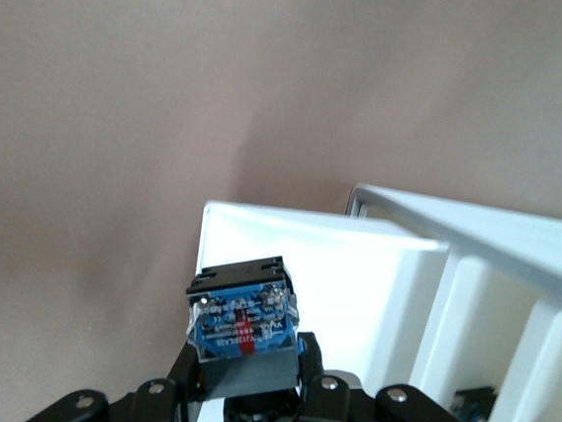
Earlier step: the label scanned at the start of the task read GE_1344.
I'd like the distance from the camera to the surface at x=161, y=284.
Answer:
354 mm.
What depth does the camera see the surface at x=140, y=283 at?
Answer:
349 mm.
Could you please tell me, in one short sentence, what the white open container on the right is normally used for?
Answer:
It is normally used for holding or storing things.
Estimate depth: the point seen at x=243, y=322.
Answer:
128 mm.
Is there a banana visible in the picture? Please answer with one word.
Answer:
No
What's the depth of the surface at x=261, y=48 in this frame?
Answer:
320 mm.
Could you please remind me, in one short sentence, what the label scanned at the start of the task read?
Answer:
The scanned label read GE_1344.
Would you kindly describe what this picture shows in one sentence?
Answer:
Black gripper parts and a clear-sided device with blue electronics inside are at the bottom, in front of a white container with compartments on a plain brownish-grey surface.
